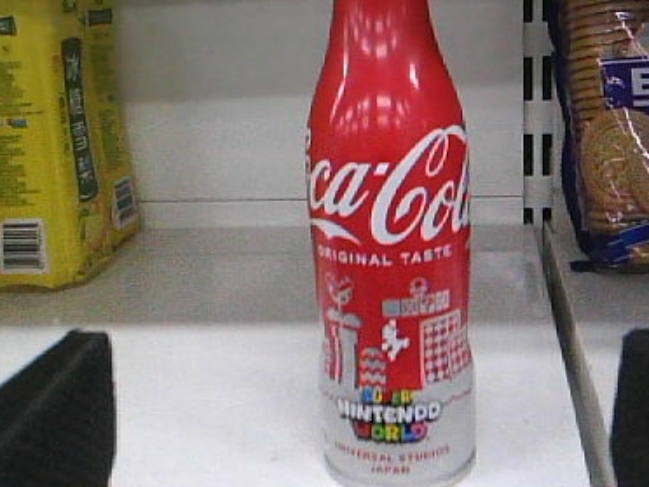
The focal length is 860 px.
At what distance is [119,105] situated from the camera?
0.57 m

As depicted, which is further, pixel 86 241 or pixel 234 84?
pixel 234 84

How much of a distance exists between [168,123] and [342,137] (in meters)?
0.35

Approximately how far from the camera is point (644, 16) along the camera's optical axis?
1.417 feet

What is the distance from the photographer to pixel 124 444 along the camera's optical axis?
1.065ft

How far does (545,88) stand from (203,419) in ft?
1.05

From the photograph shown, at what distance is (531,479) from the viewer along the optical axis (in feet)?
0.93

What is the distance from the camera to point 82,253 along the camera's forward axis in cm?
49.6

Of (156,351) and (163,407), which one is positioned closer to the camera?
(163,407)

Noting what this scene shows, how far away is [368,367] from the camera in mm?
270

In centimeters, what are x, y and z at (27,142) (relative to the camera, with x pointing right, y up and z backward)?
(-16.0, 5.5, -47.2)

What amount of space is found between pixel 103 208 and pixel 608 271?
297 millimetres

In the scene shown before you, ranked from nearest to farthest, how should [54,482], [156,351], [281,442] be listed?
[54,482], [281,442], [156,351]

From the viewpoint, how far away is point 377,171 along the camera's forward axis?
9.85 inches

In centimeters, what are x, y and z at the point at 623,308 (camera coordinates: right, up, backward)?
(14.4, -3.1, -41.2)

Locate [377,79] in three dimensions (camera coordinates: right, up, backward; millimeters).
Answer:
(16, 48, -249)

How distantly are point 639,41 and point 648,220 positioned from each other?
0.306 ft

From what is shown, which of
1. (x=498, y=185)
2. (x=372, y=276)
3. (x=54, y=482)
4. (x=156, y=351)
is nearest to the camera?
(x=54, y=482)

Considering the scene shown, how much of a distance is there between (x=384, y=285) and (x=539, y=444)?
91 millimetres

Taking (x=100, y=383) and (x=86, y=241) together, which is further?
(x=86, y=241)

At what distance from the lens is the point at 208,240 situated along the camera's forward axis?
0.57 meters

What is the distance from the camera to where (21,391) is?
0.10 metres
